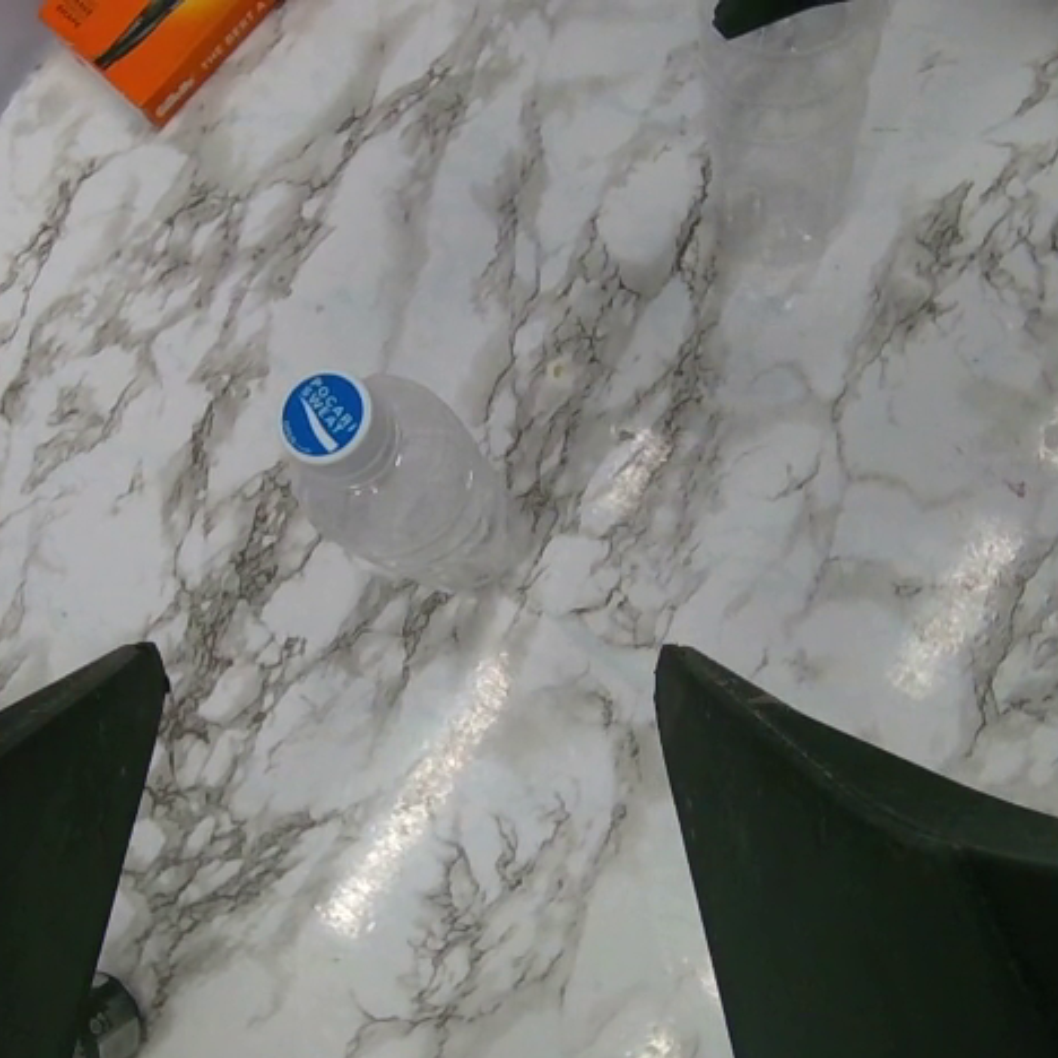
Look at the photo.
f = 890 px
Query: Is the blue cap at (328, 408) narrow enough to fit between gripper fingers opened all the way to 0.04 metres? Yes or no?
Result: yes
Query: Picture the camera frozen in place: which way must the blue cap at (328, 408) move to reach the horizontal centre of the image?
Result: right
